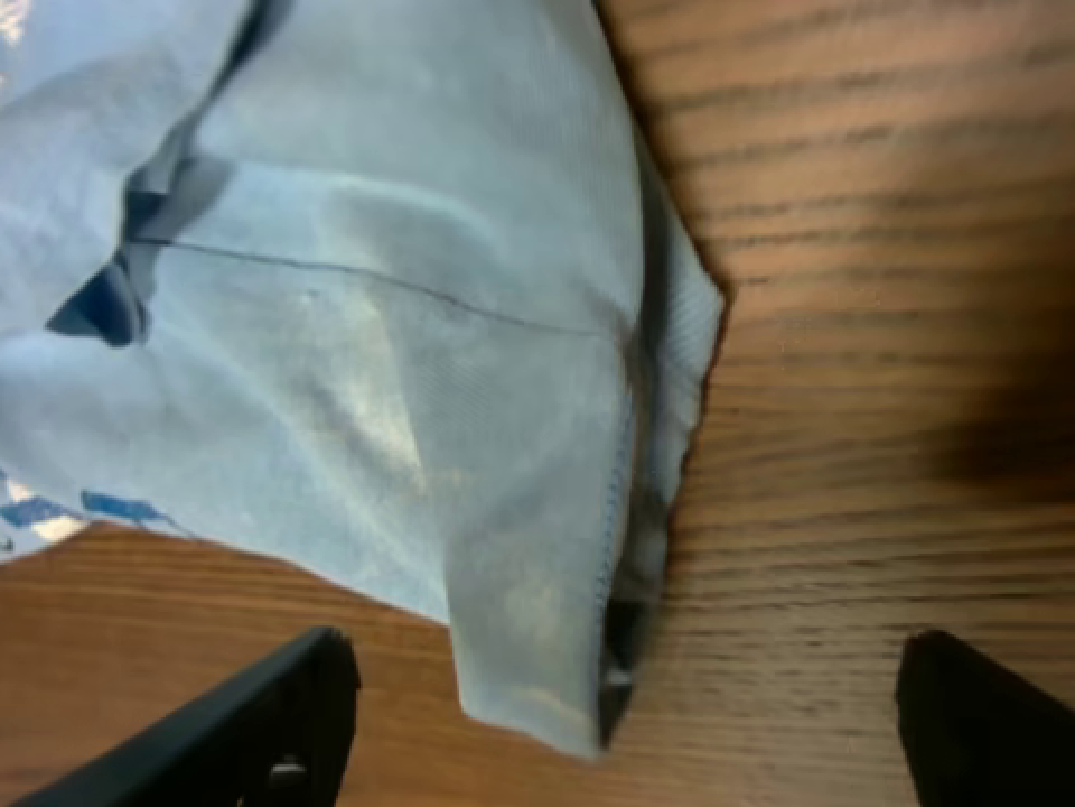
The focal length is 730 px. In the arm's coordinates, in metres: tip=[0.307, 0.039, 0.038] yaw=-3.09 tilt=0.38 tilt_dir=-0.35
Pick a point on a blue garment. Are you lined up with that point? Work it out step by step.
Blue garment: at (404, 292)
Going straight down, the gripper lands at: (711, 522)
Offset right in the picture ≈ -0.053 m
Offset up in the picture ≈ 0.043 m
Picture right, in the arm's axes = (cos(yaw), sin(yaw)) = (cos(-3.09), sin(-3.09)) = (-0.999, -0.052)
Picture up, in the arm's axes = (-sin(yaw), cos(yaw)) = (0.052, -0.999)
Move = offset right × picture right + offset up × picture up = -0.053 × (-0.999, -0.052) + 0.043 × (0.052, -0.999) = (0.055, -0.040) m
New position = tip + move = (0.307, 0.039) + (0.055, -0.040) = (0.362, -0.001) m
Length of the move = √(0.055² + (-0.040)²) = 0.068 m
Lined up (within 0.02 m)? 0.068 ≥ 0.02, so no
